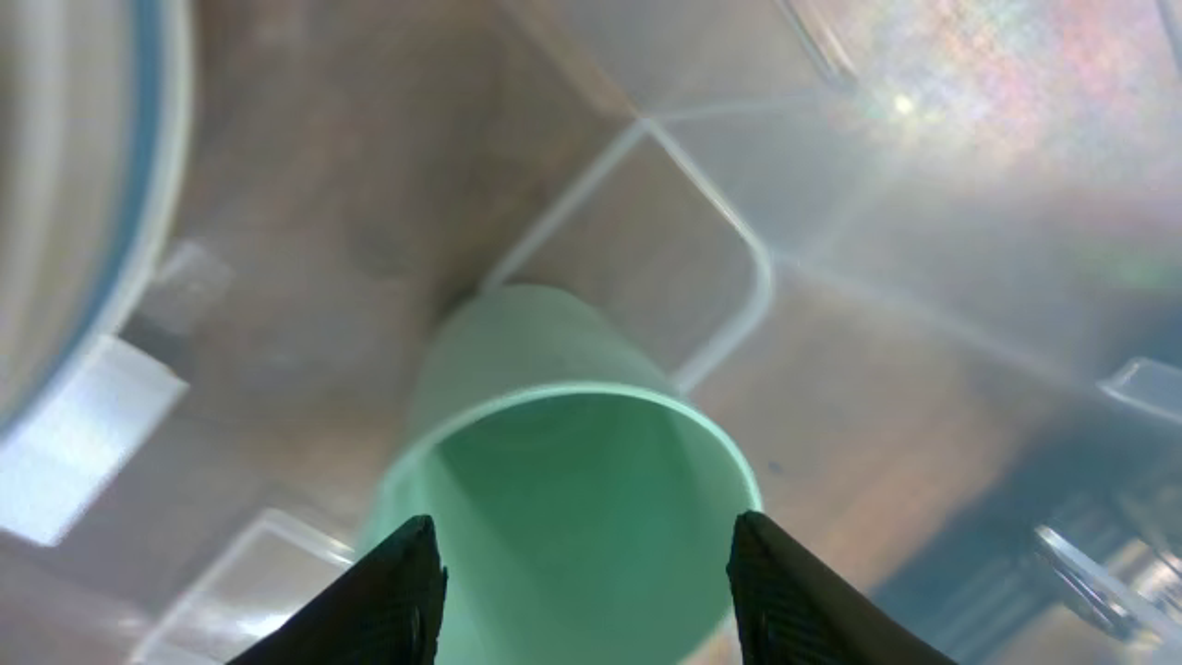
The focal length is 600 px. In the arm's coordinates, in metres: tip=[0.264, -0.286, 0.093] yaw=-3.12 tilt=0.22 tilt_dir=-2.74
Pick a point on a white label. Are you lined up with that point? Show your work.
White label: at (84, 444)
Where the gripper would land: (522, 322)
Error right in the picture ~ -0.130 m
Error up in the picture ~ -0.028 m
Picture right, in the arm's axes = (cos(yaw), sin(yaw)) = (cos(-3.12), sin(-3.12)) = (-1.000, -0.022)
Picture up, in the arm's axes = (-sin(yaw), cos(yaw)) = (0.022, -1.000)
Move = error right * picture right + error up * picture up = -0.130 * (-1.000, -0.022) + (-0.028) * (0.022, -1.000) = (0.129, 0.031) m
Goal = tip + move = (0.264, -0.286) + (0.129, 0.031) = (0.393, -0.255) m
Length of the move = sqrt(0.129**2 + 0.031**2) = 0.133 m
Lined up (within 0.02 m)? 0.133 >= 0.02, so no
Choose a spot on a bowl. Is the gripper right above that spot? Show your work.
Bowl: at (74, 167)
Where the gripper would land: (522, 322)
Error right in the picture ~ -0.110 m
Error up in the picture ~ 0.050 m
Picture right, in the arm's axes = (cos(yaw), sin(yaw)) = (cos(-3.12), sin(-3.12)) = (-1.000, -0.022)
Picture up, in the arm's axes = (-sin(yaw), cos(yaw)) = (0.022, -1.000)
Move = error right * picture right + error up * picture up = -0.110 * (-1.000, -0.022) + 0.050 * (0.022, -1.000) = (0.111, -0.048) m
Goal = tip + move = (0.264, -0.286) + (0.111, -0.048) = (0.375, -0.334) m
Length of the move = sqrt(0.111**2 + (-0.048)**2) = 0.121 m
Lined up (within 0.02 m)? 0.121 >= 0.02, so no
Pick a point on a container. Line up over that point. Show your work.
Container: at (702, 239)
Where the gripper would land: (522, 322)
Error right in the picture ~ 0.059 m
Error up in the picture ~ 0.025 m
Picture right, in the arm's axes = (cos(yaw), sin(yaw)) = (cos(-3.12), sin(-3.12)) = (-1.000, -0.022)
Picture up, in the arm's axes = (-sin(yaw), cos(yaw)) = (0.022, -1.000)
Move = error right * picture right + error up * picture up = 0.059 * (-1.000, -0.022) + 0.025 * (0.022, -1.000) = (-0.058, -0.026) m
Goal = tip + move = (0.264, -0.286) + (-0.058, -0.026) = (0.206, -0.312) m
Length of the move = sqrt((-0.058)**2 + (-0.026)**2) = 0.064 m
Lined up to begin with (within 0.02 m)? 0.064 >= 0.02, so no
